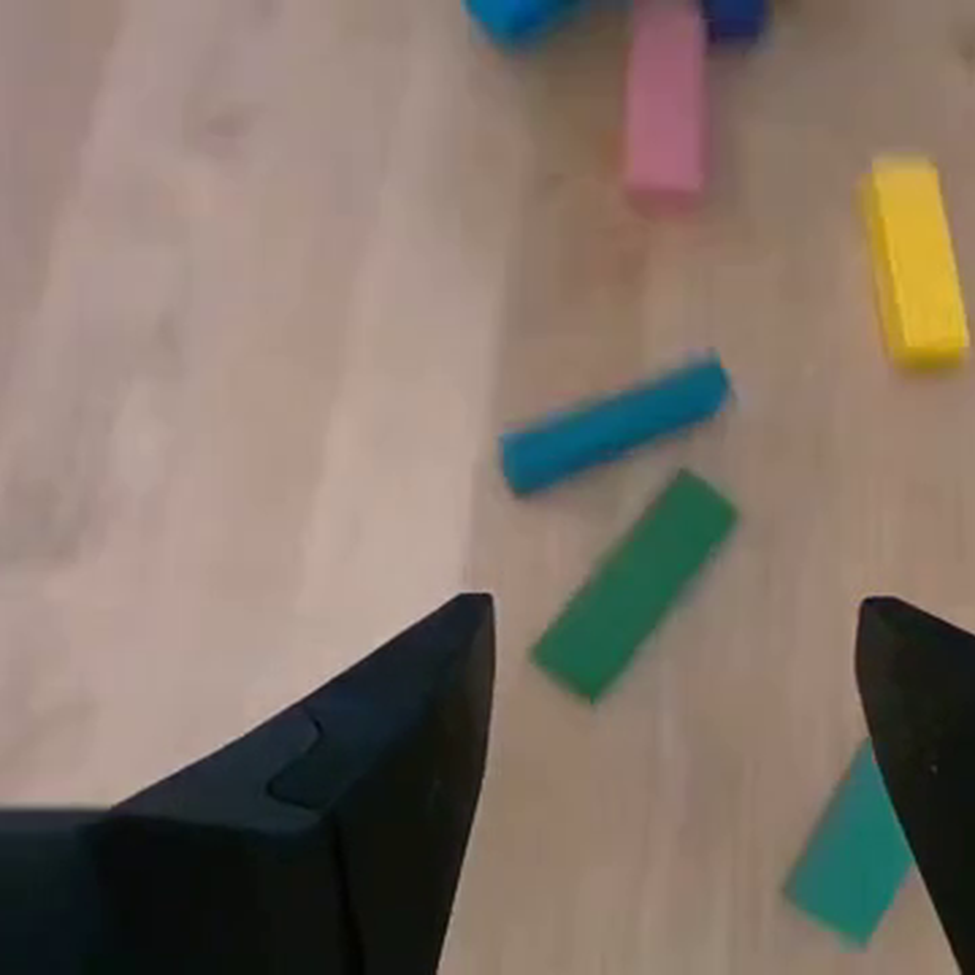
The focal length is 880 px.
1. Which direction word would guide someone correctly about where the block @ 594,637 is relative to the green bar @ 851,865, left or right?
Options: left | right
left
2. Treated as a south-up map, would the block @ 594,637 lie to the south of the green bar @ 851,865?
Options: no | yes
yes
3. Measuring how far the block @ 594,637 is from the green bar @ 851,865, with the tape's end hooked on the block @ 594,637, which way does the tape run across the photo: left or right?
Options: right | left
right
